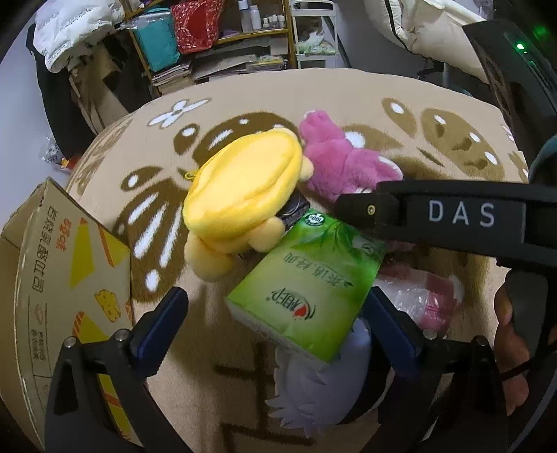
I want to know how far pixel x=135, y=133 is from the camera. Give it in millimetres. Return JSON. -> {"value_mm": 286}
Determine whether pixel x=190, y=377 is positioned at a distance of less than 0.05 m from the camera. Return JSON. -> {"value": false}
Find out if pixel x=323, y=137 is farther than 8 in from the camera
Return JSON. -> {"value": false}
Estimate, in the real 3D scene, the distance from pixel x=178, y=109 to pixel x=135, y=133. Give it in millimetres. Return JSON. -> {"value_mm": 86}
